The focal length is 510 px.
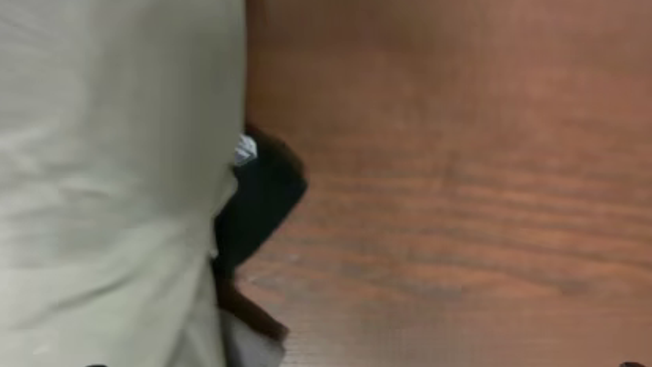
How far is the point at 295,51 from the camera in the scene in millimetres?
297

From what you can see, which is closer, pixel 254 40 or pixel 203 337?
pixel 203 337

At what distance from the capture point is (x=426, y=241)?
0.943 feet

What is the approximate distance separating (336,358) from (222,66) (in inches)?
6.43

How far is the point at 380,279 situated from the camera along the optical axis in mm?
285

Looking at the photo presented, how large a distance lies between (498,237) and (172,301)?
0.597 feet

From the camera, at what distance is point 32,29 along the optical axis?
215 mm

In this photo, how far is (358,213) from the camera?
288 mm

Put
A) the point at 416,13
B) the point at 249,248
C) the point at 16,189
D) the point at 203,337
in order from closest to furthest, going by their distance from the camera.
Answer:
the point at 16,189 < the point at 203,337 < the point at 249,248 < the point at 416,13

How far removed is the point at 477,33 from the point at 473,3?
0.060 feet

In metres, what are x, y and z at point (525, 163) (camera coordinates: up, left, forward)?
(0.012, -0.117, 0.293)

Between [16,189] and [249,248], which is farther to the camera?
[249,248]

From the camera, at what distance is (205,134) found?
22.9cm

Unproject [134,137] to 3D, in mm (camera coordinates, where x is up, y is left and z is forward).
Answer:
(18, 77, 216)

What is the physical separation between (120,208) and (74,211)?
16 mm

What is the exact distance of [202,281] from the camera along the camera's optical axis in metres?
0.229

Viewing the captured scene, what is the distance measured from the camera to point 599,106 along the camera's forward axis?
0.298 metres
